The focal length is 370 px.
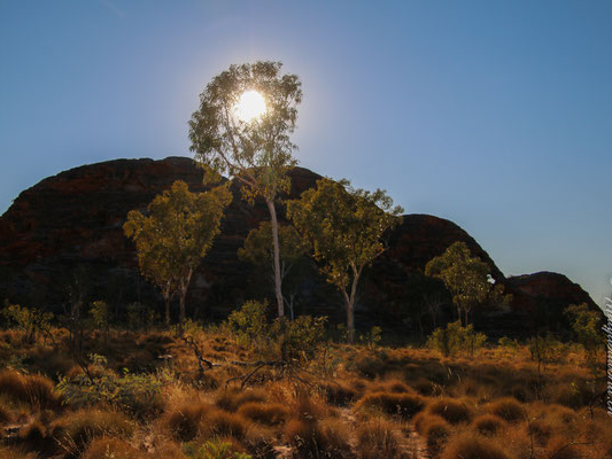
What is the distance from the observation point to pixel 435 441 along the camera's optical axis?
565cm

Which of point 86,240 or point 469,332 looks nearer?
point 469,332

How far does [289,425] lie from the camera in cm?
561

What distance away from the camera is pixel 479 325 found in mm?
72064

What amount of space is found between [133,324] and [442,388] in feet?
88.0

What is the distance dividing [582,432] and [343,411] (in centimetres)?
410

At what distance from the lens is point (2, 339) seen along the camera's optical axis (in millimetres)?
15121

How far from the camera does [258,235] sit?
44.0 metres

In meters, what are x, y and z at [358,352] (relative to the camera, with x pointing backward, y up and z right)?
(-18.64, -6.20, 2.64)

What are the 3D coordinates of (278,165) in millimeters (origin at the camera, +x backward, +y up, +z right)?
(-17267, 2987, -1305)

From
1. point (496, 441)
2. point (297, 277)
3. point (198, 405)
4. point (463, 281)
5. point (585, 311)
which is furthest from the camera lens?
point (297, 277)

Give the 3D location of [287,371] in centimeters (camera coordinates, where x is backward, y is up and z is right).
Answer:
(-837, -321, -42)

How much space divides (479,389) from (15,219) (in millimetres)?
96215

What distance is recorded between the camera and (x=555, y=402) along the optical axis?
8.54m

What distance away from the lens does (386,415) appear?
22.6ft

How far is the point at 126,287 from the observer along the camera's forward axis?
60.6 m

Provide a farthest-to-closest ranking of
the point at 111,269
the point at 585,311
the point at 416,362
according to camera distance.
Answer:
the point at 111,269 → the point at 585,311 → the point at 416,362

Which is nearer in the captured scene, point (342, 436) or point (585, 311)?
point (342, 436)

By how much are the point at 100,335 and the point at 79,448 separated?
15000 mm

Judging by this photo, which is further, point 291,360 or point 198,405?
point 291,360

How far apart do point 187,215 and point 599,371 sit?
2113 centimetres

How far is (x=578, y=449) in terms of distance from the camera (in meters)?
5.01

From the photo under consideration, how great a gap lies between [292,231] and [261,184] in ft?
90.5
